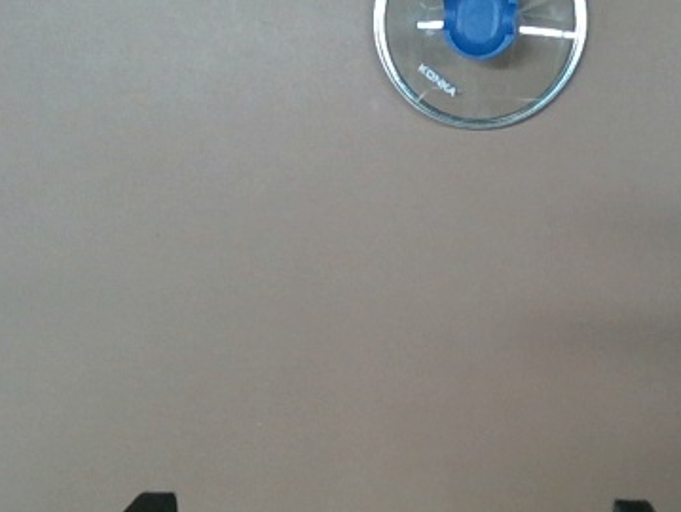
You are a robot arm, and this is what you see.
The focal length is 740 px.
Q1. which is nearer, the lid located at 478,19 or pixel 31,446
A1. the lid located at 478,19

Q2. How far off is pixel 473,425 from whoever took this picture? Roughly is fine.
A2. 66 cm

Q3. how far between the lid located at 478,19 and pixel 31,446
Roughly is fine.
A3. 57 cm

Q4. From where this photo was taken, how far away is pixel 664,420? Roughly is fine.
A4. 63 cm

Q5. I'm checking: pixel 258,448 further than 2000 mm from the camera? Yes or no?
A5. no

